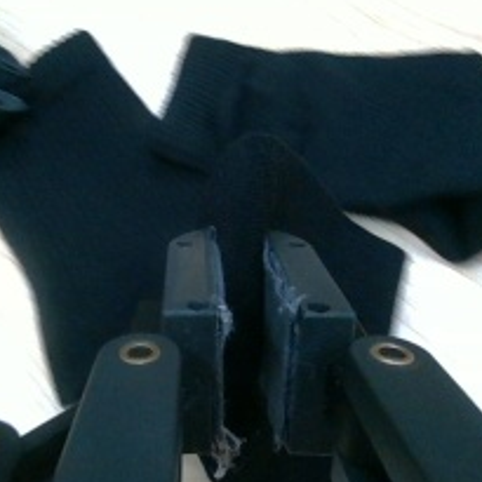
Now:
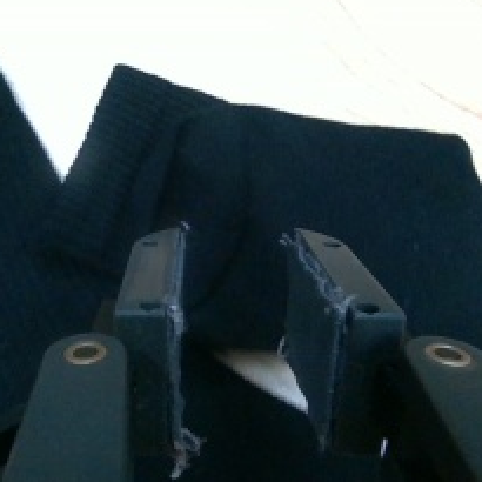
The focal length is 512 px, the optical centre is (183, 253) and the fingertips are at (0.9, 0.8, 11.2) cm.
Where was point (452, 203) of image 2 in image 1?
[477, 99]
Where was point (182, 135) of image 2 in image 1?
[248, 75]
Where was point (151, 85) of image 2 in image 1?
[216, 44]
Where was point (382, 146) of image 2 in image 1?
[412, 69]
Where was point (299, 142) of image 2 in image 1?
[342, 72]
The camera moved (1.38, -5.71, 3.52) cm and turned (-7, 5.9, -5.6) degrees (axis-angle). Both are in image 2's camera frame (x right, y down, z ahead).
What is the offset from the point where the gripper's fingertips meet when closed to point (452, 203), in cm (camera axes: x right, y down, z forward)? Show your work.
Match in image 1: (477, 99)
Lens distortion: small
Without the rotation = (477, 99) rotated by (7, -5.9, 5.6) degrees = (437, 66)
Shift in y = 66 − 203 = -137 px
Pixels from centre = 66 − 253 = -187 px
Depth = (focal length × move down − pixels from centre × move ahead) / shift = (512 × (-5.71) − (-187) × 3.52) / (-137) = (-2923.52 − (-658.24)) / (-137) = -2265.28 / (-137) = 16.5 cm
Right of the camera = (x − centre x) × depth / focal length = (452 − 183) × 16.5 / 512 = 8.7 cm
Down from the camera = (y − centre y) × depth / focal length = (203 − 253) × 16.5 / 512 = -1.6 cm
From the fingertips = (right, down, depth) − fingertips = (8.7, -1.6, 16.5) − (0.9, 0.8, 11.2) = (7.8, -2.4, 5.3) cm
Between the fingers? no
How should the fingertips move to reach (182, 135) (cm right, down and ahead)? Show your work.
Match in image 1: (248, 75)
Lens distortion: small
Without the rotation = (248, 75) rotated by (7, -5.9, 5.6) degrees = (218, 9)
Shift in y = 9 − 135 = -126 px
Pixels from centre = 9 − 253 = -244 px
Depth = (focal length × move down − pixels from centre × move ahead) / shift = (512 × (-5.71) − (-244) × 3.52) / (-126) = (-2923.52 − (-858.88)) / (-126) = -2064.64 / (-126) = 16.4 cm
Right of the camera = (x − centre x) × depth / focal length = (182 − 183) × 16.4 / 512 = 0.0 cm
Down from the camera = (y − centre y) × depth / focal length = (135 − 253) × 16.4 / 512 = -3.8 cm
From the fingertips = (right, down, depth) − fingertips = (0.0, -3.8, 16.4) − (0.9, 0.8, 11.2) = (-0.9, -4.6, 5.2) cm
Between the fingers? no
